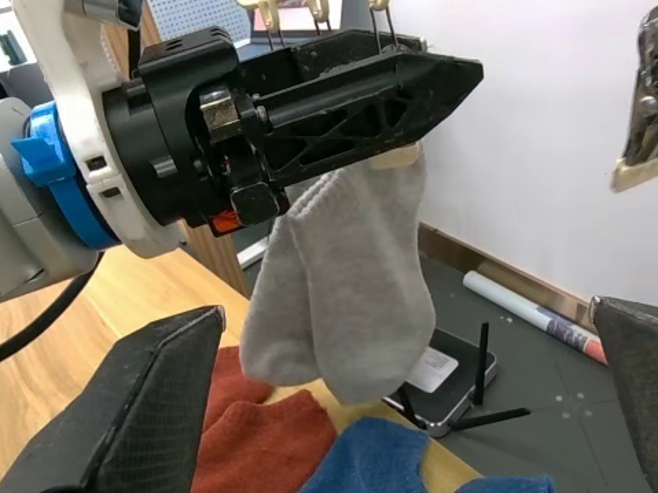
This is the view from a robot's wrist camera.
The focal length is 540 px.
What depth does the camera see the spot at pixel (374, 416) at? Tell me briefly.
Looks like 36.5 centimetres.
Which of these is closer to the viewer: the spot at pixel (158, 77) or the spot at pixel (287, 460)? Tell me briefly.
The spot at pixel (158, 77) is closest.
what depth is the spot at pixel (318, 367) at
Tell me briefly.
I'd say 34.9 centimetres.
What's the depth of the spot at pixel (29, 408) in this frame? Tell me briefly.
Estimated at 46.7 centimetres.
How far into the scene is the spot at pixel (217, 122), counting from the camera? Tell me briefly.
That's 16.4 centimetres.
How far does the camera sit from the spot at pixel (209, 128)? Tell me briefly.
Somewhere near 16.6 centimetres.
